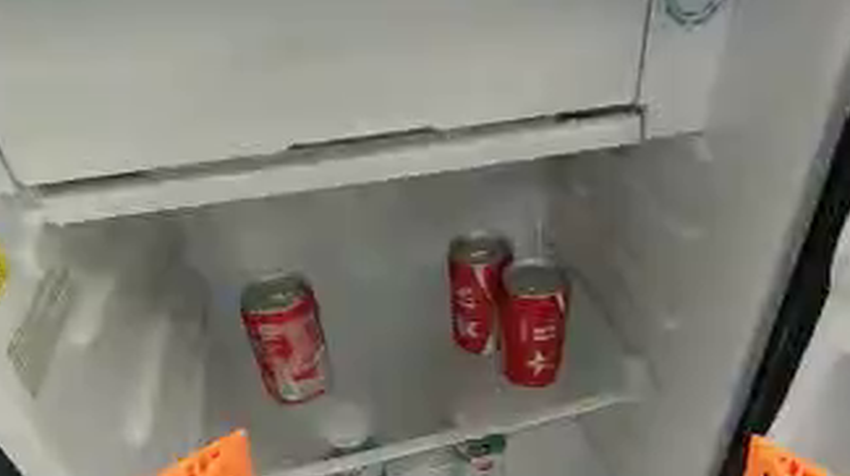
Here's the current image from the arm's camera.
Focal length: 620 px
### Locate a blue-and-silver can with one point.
I'd need a view that shows the blue-and-silver can, and this one doesn't.

